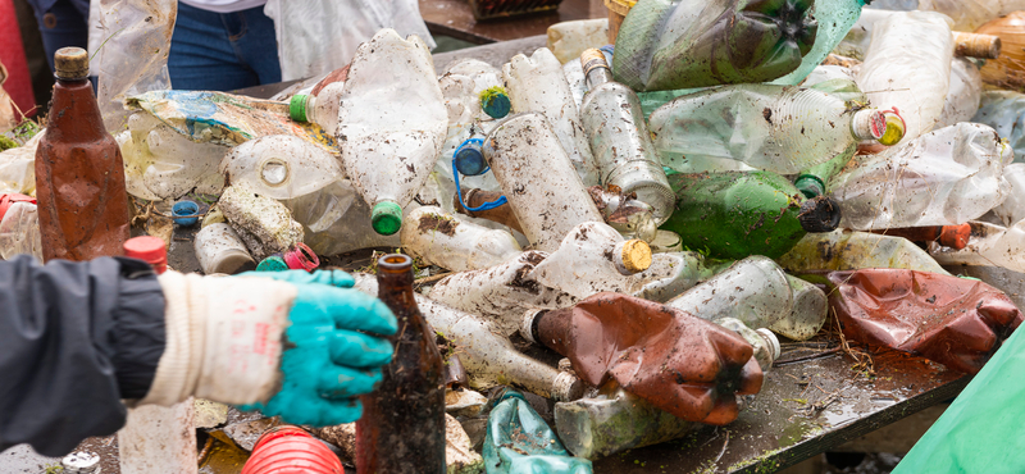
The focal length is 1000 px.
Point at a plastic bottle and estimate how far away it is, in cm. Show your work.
Pixel: (761, 126)
Opposite edges: (651, 128), (902, 110)
Apparent span = √((902 − 651)² + (128 − 110)²) = 252 px
Real span ≈ 31.7 cm
Depth = focal length × real span / apparent span = 1000 × 31.7 / 252 = 125.8 cm
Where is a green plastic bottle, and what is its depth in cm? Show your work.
Pixel: (745, 213)
Opposite edges: (675, 210), (839, 218)
Apparent span = √((839 − 675)² + (218 − 210)²) = 164 px
Real span ≈ 19.0 cm
Depth = focal length × real span / apparent span = 1000 × 19.0 / 164 = 115.9 cm
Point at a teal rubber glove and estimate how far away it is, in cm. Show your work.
Pixel: (328, 349)
Opposite edges: (314, 424), (344, 272)
Apparent span = √((344 − 314)² + (424 − 272)²) = 155 px
Real span ≈ 11.7 cm
Depth = focal length × real span / apparent span = 1000 × 11.7 / 155 = 75.5 cm
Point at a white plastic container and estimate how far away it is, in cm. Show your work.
Pixel: (391, 123)
Opposite edges: (386, 233), (393, 31)
Apparent span = √((393 − 386)² + (233 − 31)²) = 202 px
Real span ≈ 24.6 cm
Depth = focal length × real span / apparent span = 1000 × 24.6 / 202 = 121.8 cm
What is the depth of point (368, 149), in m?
1.17
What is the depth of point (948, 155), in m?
1.23
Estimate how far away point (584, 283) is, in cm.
103.8
